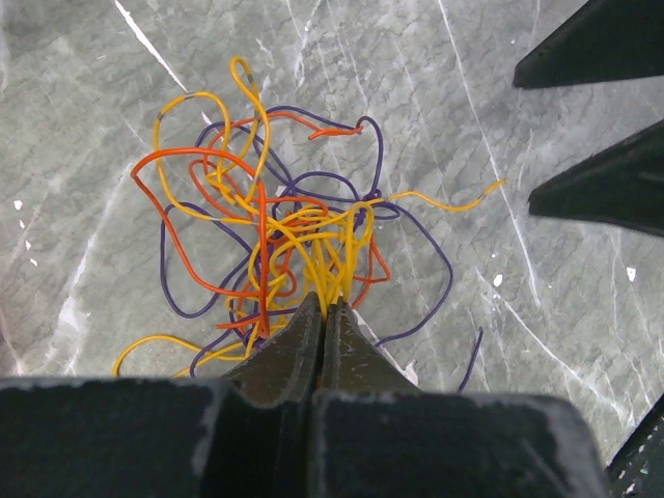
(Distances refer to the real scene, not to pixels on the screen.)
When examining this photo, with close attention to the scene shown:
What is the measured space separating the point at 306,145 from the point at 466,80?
122 mm

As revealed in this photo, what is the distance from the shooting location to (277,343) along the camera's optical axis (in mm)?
100

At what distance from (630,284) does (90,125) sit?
347 millimetres

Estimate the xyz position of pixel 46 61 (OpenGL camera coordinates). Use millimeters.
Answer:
(-148, 97, -235)

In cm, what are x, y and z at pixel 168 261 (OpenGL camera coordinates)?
(-8.3, -0.7, -23.2)

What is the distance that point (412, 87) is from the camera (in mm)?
285

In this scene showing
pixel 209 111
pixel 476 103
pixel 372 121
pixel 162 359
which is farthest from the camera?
pixel 476 103

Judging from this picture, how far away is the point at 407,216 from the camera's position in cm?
26.8

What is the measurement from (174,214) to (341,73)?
13.1 centimetres

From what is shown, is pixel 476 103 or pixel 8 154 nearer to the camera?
pixel 8 154

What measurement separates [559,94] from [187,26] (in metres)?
0.252

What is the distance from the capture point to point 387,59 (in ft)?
0.932

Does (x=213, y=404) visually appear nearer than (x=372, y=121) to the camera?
Yes

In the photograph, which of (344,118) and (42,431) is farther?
(344,118)

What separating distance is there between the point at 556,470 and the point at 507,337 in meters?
0.259

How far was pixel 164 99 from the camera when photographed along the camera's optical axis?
0.246 metres

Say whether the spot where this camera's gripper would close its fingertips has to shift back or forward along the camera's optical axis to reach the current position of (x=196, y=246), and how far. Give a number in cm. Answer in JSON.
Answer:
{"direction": "forward", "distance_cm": 8.7}

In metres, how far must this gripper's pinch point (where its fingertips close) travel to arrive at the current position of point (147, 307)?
0.119

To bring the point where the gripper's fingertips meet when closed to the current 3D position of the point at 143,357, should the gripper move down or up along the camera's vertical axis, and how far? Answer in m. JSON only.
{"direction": "down", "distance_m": 0.035}

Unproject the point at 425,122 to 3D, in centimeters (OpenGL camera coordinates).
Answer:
(6.0, 8.0, -28.2)

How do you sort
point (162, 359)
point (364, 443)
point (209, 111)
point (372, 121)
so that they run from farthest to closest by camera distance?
1. point (372, 121)
2. point (209, 111)
3. point (162, 359)
4. point (364, 443)

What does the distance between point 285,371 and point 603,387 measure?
275mm

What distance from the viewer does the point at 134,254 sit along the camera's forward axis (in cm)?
22.9

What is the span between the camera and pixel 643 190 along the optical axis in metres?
0.143

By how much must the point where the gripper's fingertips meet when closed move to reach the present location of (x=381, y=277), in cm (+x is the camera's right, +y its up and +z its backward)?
(2.9, 0.2, -10.7)

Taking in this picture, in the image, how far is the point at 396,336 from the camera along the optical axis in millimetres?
249

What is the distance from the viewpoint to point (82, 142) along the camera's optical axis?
0.763ft
